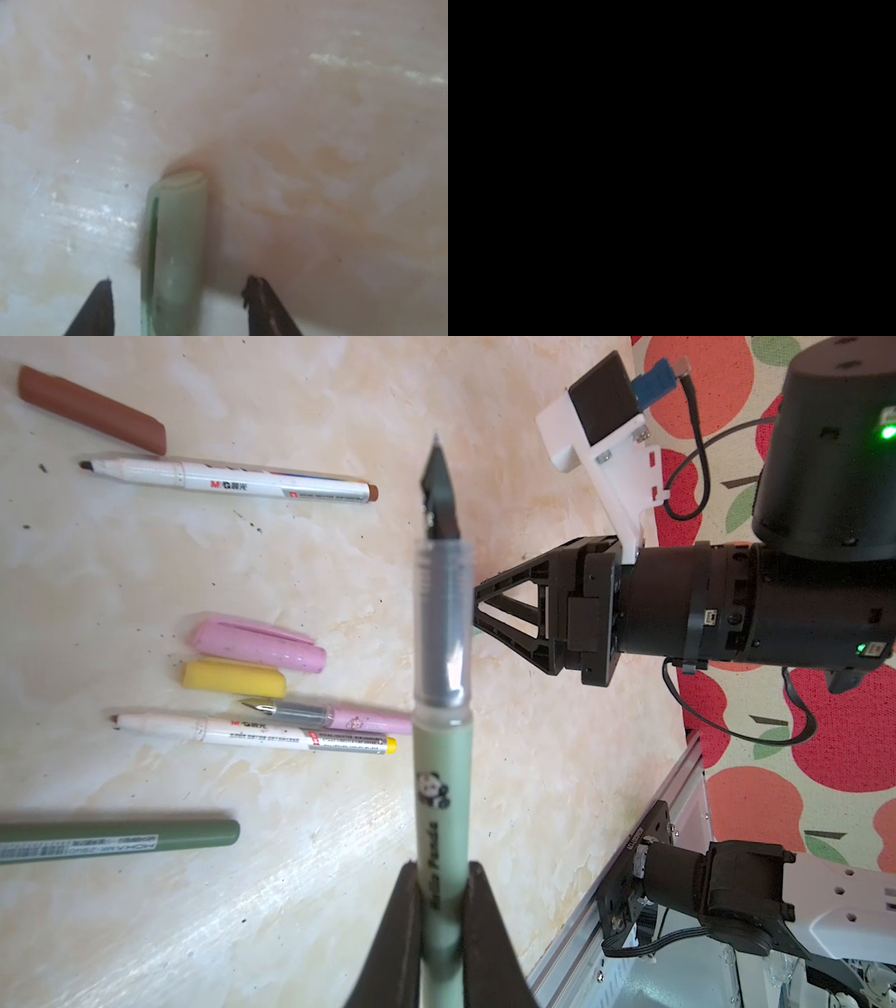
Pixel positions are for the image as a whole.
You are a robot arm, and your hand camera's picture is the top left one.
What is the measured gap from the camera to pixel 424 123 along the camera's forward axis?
0.09 meters

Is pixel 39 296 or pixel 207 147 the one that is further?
pixel 39 296

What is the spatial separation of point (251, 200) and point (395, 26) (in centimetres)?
5.3

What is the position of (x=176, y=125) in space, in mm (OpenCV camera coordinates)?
(-13, -11, 96)

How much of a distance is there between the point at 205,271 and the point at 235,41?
0.06 m

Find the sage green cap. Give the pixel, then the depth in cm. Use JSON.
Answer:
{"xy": [175, 233], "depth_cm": 9.7}

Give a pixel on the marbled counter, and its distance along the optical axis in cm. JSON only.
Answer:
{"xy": [379, 16], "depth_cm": 8.2}

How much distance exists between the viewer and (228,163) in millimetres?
98

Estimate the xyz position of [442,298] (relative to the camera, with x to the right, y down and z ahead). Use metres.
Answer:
(0.054, 0.029, 0.104)

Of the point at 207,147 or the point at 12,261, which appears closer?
the point at 207,147

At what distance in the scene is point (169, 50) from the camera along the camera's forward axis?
0.292 feet

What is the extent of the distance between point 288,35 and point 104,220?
73 millimetres

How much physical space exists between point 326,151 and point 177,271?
0.160ft

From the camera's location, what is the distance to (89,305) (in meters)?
0.08

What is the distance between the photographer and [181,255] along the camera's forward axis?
0.10m

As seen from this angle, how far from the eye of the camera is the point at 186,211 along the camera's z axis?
9.5 centimetres

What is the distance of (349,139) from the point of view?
93 millimetres

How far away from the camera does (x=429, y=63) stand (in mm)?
85
